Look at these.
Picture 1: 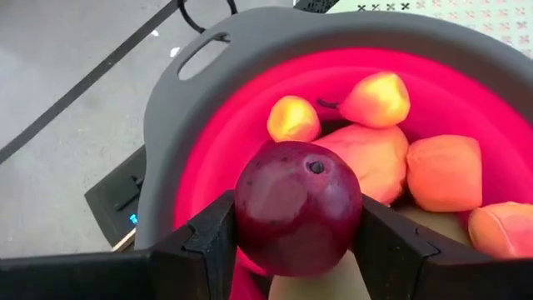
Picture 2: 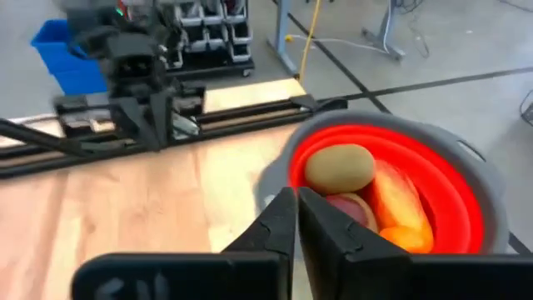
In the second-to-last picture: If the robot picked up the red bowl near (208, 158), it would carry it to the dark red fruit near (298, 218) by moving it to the right in the frame.
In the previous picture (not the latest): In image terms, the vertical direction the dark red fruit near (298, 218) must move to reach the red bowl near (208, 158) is up.
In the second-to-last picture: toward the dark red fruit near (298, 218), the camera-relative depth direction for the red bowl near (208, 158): closer
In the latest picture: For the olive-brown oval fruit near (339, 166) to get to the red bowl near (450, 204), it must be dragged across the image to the right.
